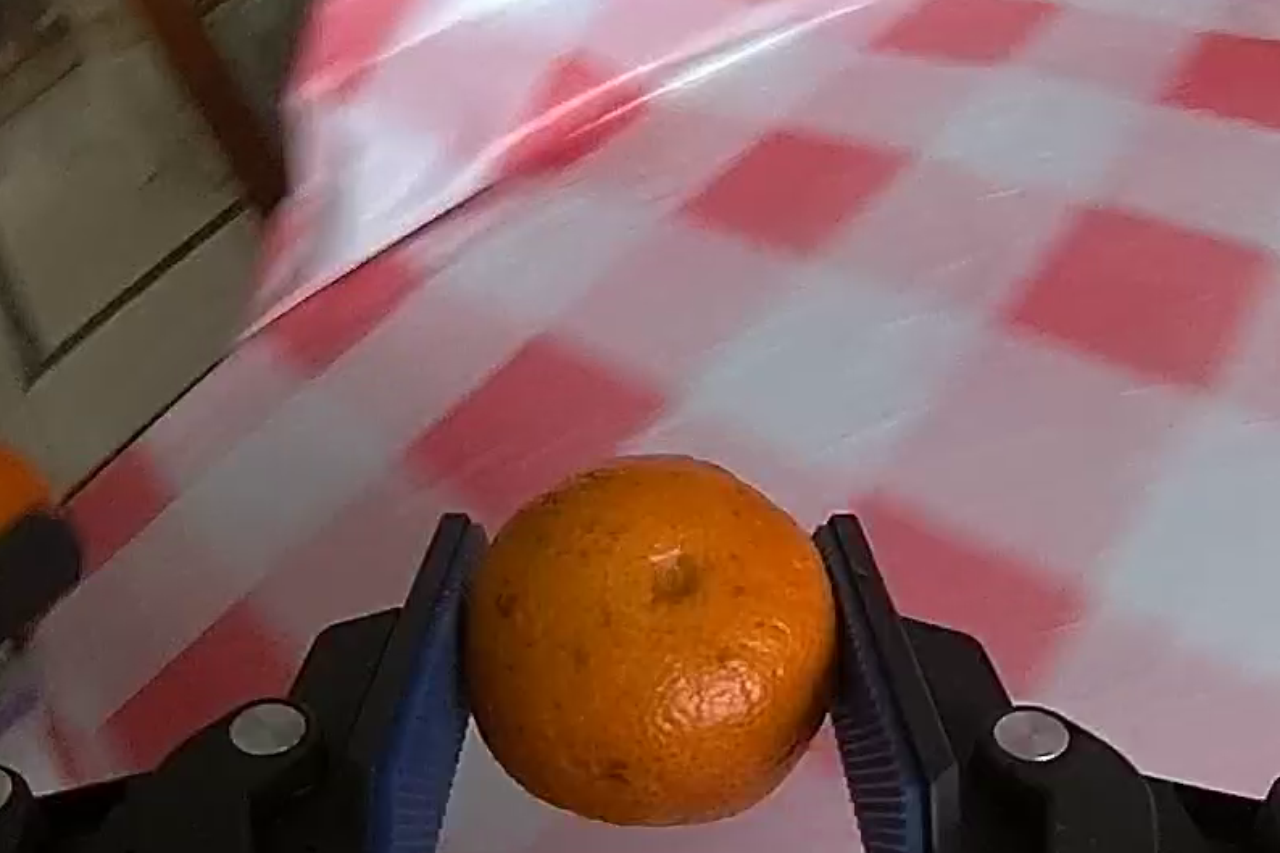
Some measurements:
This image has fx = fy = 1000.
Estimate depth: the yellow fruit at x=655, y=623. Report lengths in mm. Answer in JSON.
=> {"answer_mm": 92}
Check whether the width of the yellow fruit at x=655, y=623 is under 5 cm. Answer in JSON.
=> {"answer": true}
